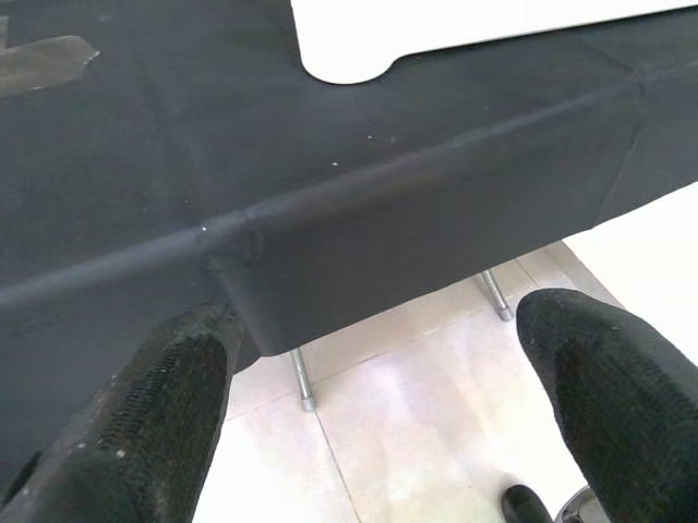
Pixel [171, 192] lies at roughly two hundred twenty-six millimetres from the camera.
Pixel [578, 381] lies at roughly seventy-seven millimetres from the camera.
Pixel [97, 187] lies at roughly two hundred thirty-one millimetres from the camera.
